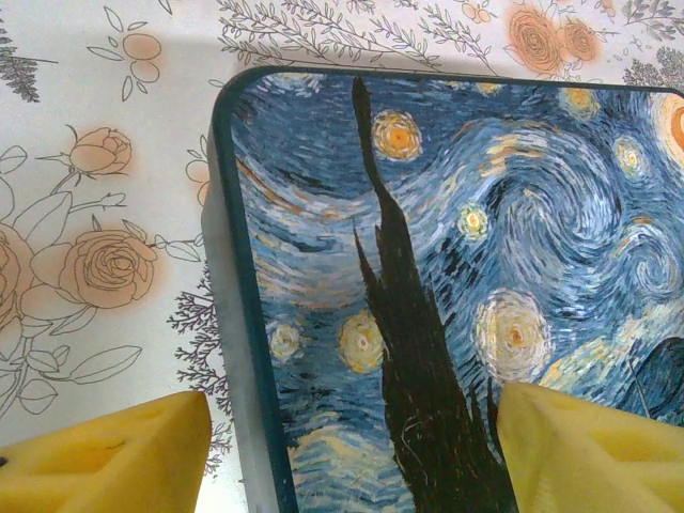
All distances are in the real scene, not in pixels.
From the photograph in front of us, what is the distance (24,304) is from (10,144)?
0.051 meters

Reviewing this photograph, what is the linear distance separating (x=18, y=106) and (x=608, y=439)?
0.182 m

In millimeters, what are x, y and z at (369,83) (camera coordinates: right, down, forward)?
(6, -41, 97)

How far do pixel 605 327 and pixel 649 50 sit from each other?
283 mm

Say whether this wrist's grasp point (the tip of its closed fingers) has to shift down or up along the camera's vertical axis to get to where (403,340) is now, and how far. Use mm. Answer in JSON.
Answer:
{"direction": "up", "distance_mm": 17}

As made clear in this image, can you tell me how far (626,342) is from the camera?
114 millimetres

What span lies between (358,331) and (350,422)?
17mm

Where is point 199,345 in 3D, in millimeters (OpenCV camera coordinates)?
(-50, 30, 141)

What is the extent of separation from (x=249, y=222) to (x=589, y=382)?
3.69 inches

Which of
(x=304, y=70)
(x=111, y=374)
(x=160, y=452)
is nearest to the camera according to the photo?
(x=160, y=452)

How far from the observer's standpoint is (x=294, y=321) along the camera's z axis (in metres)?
0.079

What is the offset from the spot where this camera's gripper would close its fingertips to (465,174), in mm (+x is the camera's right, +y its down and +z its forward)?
(27, -54, 8)

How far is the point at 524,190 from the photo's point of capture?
10.9 centimetres

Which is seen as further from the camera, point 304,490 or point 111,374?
point 111,374

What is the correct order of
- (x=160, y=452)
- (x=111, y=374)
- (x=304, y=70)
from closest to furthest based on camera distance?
(x=160, y=452)
(x=304, y=70)
(x=111, y=374)

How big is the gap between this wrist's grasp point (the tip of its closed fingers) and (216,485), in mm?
72

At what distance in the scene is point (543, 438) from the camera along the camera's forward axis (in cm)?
7.3

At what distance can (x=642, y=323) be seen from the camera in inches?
4.66

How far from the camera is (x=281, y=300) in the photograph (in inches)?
3.14

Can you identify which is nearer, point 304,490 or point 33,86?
point 304,490

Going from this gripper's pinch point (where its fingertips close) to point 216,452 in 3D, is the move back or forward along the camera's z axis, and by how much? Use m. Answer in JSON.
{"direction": "forward", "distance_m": 0.043}

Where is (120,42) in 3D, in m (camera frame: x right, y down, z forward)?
(-0.082, -0.078, 0.150)

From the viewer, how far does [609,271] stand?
0.117 meters

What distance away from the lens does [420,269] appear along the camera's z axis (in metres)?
0.092

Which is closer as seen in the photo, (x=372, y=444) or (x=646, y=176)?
(x=372, y=444)

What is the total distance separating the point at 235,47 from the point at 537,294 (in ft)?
0.482

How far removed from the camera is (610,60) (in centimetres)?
27.1
